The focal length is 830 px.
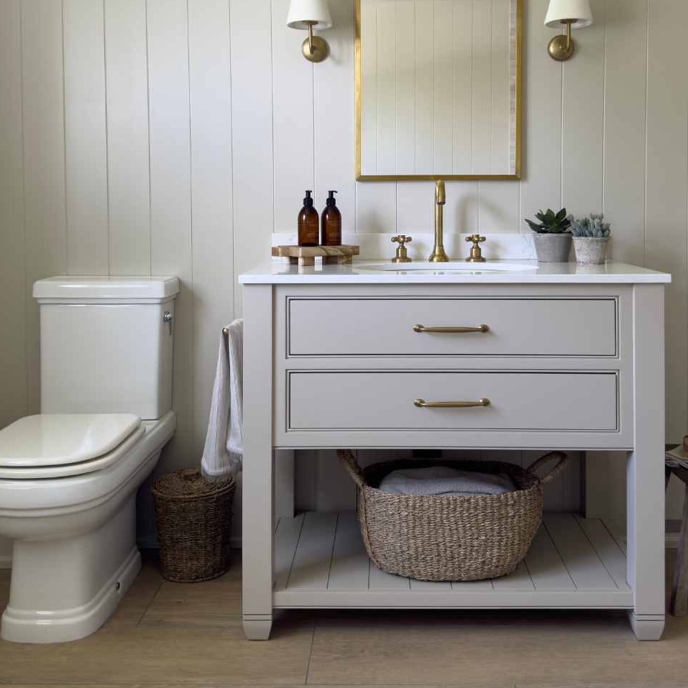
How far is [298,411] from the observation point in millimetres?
1903

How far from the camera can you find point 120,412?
93.8 inches

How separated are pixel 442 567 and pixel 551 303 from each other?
26.9 inches

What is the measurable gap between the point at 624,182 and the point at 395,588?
1342 mm

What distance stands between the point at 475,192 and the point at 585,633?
1257mm

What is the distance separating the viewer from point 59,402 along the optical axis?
2.39 meters

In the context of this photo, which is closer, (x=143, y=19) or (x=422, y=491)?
(x=422, y=491)

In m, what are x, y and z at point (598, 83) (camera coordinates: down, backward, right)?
(-0.76, -2.39, 0.74)

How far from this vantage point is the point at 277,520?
2459 millimetres

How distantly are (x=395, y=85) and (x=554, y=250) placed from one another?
2.20 feet

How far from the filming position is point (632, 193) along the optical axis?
2405mm

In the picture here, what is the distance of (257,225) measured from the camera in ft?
8.11

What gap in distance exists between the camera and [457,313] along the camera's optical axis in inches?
73.6

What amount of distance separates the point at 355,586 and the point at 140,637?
0.53 meters

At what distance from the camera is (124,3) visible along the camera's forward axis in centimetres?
243

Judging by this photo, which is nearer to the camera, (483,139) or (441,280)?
(441,280)

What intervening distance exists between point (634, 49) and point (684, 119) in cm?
25

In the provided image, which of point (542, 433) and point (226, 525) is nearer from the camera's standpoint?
point (542, 433)

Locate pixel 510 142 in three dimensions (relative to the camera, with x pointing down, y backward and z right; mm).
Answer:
(-587, -2407, 487)

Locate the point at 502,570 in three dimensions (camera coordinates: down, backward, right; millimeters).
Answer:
(550, -1981, 384)

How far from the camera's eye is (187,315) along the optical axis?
8.24 feet
